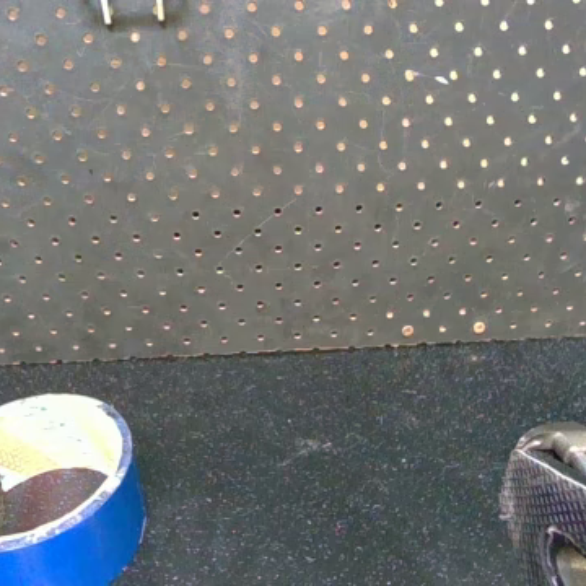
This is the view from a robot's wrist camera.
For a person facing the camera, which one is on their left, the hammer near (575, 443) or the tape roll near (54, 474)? the hammer
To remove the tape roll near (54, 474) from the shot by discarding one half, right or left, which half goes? left
